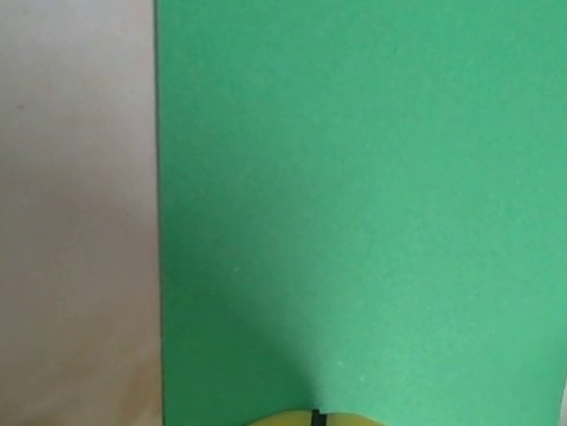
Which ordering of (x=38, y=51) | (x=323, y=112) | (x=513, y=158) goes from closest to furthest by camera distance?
1. (x=38, y=51)
2. (x=323, y=112)
3. (x=513, y=158)

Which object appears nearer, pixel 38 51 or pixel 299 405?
pixel 38 51

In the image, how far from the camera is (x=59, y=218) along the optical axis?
0.059 metres

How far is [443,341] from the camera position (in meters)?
0.107

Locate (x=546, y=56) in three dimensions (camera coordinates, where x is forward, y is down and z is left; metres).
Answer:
(0.104, -0.026, -0.043)

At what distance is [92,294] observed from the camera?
6.4cm

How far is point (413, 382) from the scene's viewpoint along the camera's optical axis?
10.5 cm

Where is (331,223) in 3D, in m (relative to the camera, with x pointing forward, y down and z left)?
(0.082, 0.001, -0.006)

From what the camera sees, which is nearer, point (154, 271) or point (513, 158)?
point (154, 271)

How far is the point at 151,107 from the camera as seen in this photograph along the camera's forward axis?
6.1 centimetres

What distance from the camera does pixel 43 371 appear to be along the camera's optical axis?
6.3 cm

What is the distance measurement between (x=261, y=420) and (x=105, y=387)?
1.06 inches

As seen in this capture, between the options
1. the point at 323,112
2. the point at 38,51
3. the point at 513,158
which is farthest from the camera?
the point at 513,158

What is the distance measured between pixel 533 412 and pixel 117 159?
119 mm

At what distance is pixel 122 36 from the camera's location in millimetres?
58

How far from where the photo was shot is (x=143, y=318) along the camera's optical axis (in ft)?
0.222

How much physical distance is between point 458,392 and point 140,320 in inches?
2.77

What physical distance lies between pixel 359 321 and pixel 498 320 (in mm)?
41

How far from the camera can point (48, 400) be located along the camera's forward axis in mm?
64

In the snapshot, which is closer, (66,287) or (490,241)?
(66,287)

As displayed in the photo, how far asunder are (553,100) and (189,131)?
0.072 meters

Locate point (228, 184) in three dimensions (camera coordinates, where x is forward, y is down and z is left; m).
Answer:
(0.070, -0.003, 0.006)
